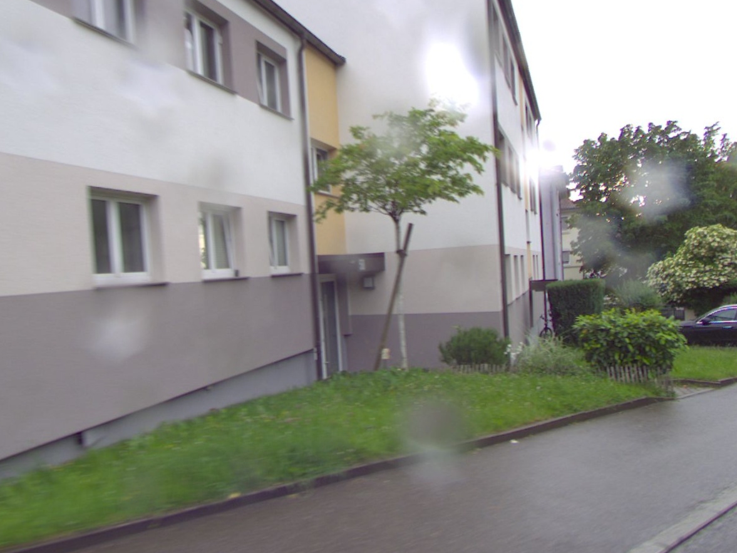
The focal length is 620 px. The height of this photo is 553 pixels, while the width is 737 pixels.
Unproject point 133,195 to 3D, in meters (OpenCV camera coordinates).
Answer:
(-2.88, -0.96, 7.33)

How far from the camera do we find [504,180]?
14.5 m

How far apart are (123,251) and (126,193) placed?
697 millimetres

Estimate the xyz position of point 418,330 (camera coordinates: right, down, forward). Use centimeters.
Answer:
(104, 113, 1372)

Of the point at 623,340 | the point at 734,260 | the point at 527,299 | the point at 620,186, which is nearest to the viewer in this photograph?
the point at 623,340

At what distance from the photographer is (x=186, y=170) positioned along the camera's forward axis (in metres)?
8.12

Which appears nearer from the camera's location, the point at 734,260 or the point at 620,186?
the point at 734,260

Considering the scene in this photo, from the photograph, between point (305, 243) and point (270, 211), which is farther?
point (305, 243)

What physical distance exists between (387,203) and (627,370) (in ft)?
15.3

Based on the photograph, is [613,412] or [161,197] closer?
[161,197]

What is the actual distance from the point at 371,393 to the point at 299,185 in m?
5.11

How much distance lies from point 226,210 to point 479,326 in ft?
16.3

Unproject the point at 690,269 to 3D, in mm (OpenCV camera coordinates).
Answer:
(14250, -261, 30136)

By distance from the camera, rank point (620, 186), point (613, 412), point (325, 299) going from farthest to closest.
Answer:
point (620, 186), point (325, 299), point (613, 412)

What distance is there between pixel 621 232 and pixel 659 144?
569cm

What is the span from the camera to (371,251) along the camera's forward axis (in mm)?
13940

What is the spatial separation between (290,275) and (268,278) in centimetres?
82

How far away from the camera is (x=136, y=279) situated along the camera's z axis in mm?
7279

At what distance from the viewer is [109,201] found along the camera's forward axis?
273 inches

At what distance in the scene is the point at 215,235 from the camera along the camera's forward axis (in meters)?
9.05

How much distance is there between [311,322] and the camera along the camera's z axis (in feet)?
39.0

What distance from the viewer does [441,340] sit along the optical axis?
13587 mm

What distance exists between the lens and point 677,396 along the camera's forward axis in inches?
408
